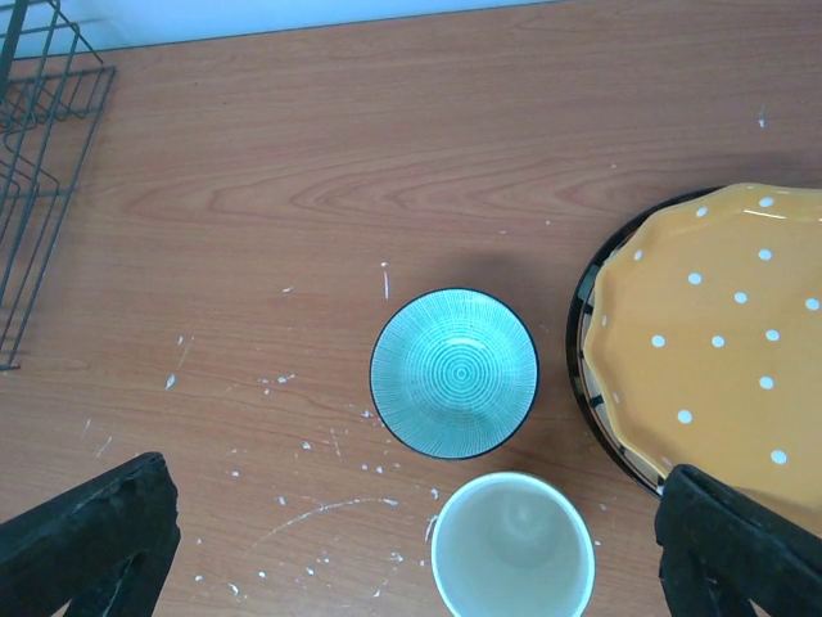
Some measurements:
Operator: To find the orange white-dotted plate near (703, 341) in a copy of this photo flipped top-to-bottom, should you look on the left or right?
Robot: Right.
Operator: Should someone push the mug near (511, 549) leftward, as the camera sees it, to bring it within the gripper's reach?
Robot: Yes.
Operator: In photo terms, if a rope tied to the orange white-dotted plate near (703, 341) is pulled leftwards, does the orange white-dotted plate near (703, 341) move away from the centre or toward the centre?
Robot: Toward the centre.
